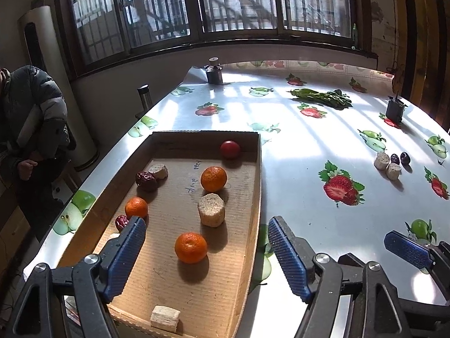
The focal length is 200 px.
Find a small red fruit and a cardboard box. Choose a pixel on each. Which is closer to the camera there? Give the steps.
Small red fruit: at (230, 149), depth ~ 30.8 cm
Cardboard box: at (208, 291), depth ~ 16.5 cm
Depths: 16.5 < 30.8
Closer: cardboard box
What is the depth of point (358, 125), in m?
0.357
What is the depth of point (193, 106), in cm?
53.1
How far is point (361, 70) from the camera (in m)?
0.516
